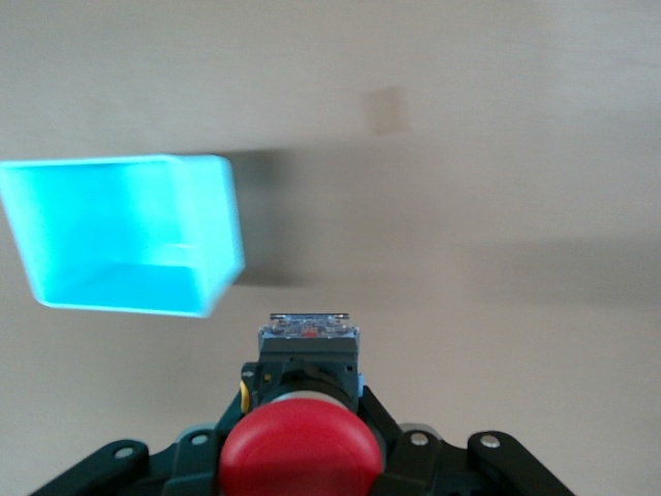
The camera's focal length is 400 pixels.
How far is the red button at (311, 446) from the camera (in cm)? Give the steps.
Real span ~ 3.7 cm
Edge pixels: (223, 446), (379, 446)
Span in the image = 379 - 223 = 156 px
Distance = focal length * real span / span in the image = 400 * 3.7 / 156 = 9.5 cm
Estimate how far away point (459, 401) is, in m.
0.331
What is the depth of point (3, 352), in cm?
44.9
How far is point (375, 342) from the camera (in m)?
0.331
